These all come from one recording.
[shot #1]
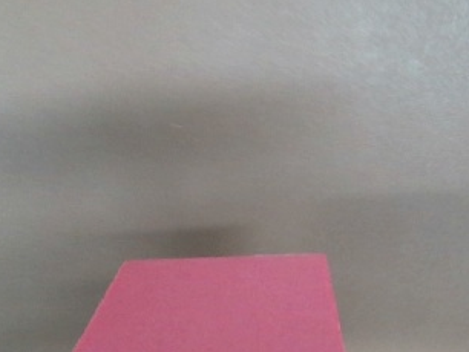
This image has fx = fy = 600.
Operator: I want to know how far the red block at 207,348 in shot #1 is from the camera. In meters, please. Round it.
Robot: 0.13
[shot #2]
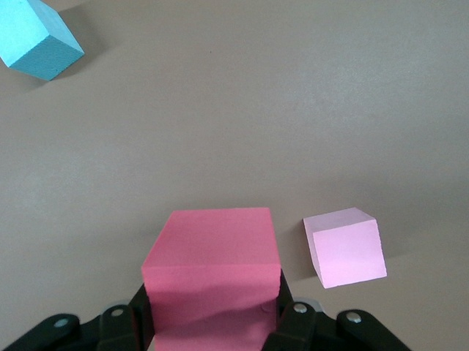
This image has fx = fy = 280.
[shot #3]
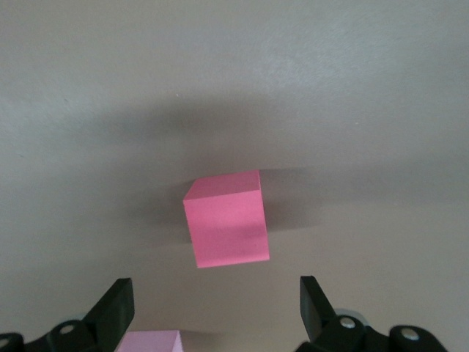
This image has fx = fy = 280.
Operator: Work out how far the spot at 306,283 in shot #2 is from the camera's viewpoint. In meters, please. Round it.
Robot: 0.34
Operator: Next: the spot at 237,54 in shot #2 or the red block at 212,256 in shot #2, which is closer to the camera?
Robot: red block at 212,256 in shot #2
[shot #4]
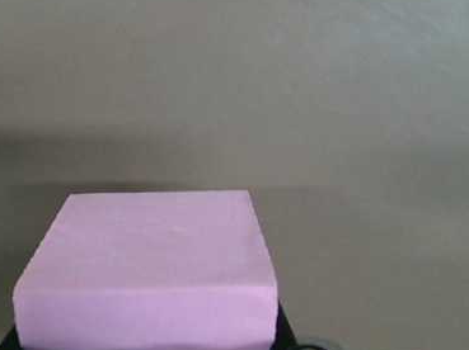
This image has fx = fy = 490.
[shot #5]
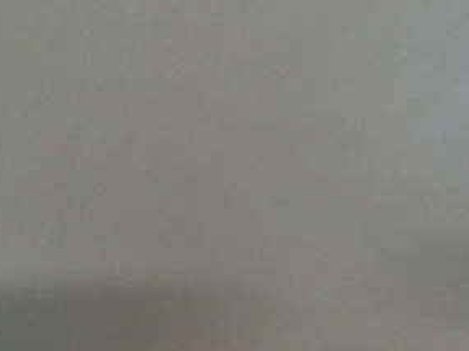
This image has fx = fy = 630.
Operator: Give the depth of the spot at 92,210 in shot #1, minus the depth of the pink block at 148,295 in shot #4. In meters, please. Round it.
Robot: 0.15
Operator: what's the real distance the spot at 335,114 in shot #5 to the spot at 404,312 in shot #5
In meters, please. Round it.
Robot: 0.07
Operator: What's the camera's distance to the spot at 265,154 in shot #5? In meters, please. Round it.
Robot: 0.22
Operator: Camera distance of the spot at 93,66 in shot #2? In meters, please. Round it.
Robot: 0.34
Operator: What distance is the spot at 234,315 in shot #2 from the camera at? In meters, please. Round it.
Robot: 0.12
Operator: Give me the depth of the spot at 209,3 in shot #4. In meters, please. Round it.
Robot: 0.23
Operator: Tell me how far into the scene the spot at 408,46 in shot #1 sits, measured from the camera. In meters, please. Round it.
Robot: 0.23
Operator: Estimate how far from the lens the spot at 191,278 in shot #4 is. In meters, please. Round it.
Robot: 0.12
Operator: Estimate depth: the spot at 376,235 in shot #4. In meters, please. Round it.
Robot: 0.26
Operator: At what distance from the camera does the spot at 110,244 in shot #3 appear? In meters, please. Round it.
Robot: 0.30
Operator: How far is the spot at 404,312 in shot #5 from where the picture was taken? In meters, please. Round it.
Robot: 0.21
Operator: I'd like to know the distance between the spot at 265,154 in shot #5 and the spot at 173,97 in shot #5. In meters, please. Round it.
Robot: 0.04
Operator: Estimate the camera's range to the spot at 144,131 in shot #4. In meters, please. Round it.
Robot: 0.24
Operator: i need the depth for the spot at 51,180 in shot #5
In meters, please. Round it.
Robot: 0.23
